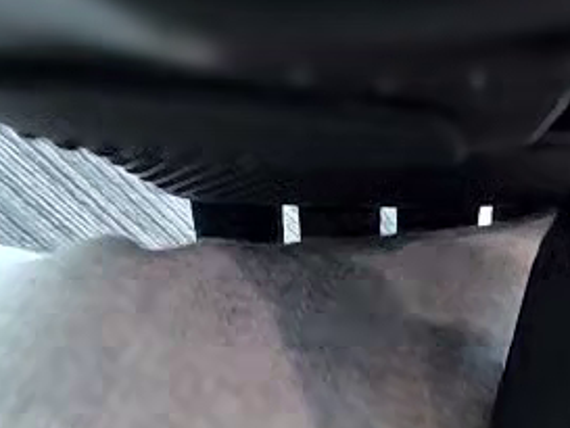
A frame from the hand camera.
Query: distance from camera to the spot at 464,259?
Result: 0.078 m
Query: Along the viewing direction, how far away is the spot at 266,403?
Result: 0.075 m
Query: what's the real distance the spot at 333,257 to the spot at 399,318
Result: 0.012 m
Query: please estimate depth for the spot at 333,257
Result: 0.081 m
